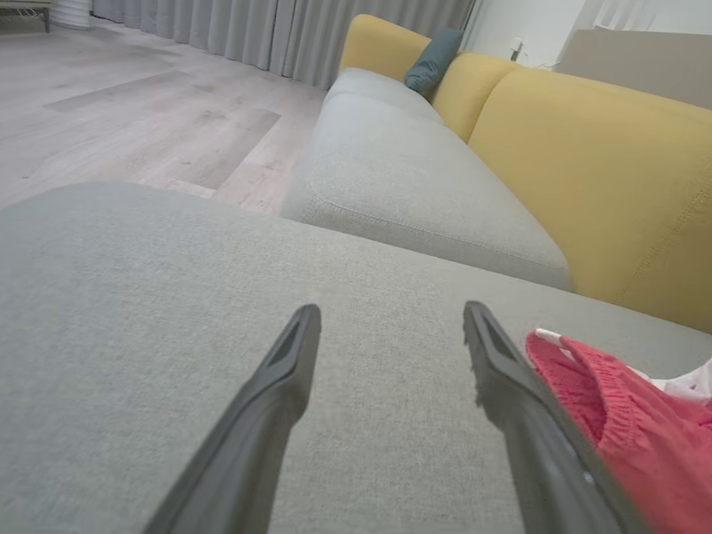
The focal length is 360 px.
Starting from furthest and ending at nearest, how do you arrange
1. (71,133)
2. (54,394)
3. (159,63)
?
(159,63) > (71,133) > (54,394)

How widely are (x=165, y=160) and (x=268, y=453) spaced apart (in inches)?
56.96

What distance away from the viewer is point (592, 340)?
0.361 m

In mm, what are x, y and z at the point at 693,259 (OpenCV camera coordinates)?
(583, -15, 561)

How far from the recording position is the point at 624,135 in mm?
690

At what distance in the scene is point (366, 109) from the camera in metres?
1.212

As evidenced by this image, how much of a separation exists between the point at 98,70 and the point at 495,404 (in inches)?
99.86

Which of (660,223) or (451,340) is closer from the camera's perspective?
(451,340)

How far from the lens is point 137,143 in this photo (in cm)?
135.9

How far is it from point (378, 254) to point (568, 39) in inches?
69.63

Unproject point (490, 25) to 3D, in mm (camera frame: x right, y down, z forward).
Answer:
(962, -1734, 2544)

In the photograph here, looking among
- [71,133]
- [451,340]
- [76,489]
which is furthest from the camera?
[71,133]

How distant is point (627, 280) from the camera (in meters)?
0.617

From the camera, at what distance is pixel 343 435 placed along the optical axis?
0.680 ft

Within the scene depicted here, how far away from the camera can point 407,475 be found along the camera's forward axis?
19.6 cm

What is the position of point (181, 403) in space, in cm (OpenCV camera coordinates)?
(-9.5, 7.5, 20.3)

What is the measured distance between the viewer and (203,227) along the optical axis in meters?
0.365

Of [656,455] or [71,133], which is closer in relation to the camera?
[656,455]

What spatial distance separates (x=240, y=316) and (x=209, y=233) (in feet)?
0.408

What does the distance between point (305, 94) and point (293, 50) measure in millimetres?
649

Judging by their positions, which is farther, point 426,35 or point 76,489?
point 426,35

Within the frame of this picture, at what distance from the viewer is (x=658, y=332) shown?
1.452ft

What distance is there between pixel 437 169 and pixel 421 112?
93.3cm
